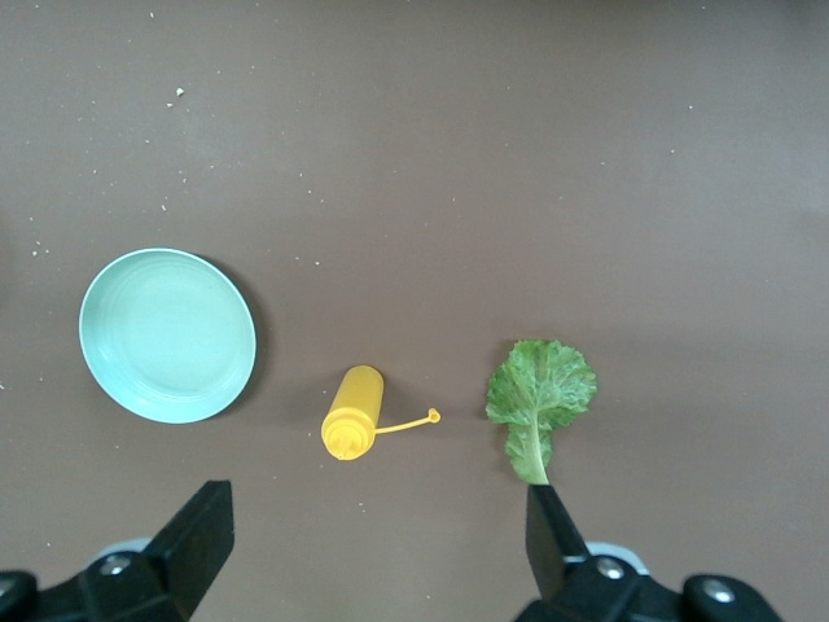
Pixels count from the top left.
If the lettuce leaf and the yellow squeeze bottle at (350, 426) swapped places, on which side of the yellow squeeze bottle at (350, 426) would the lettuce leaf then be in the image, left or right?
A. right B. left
B
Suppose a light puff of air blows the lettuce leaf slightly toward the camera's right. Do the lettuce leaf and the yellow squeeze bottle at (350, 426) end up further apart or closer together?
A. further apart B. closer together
A
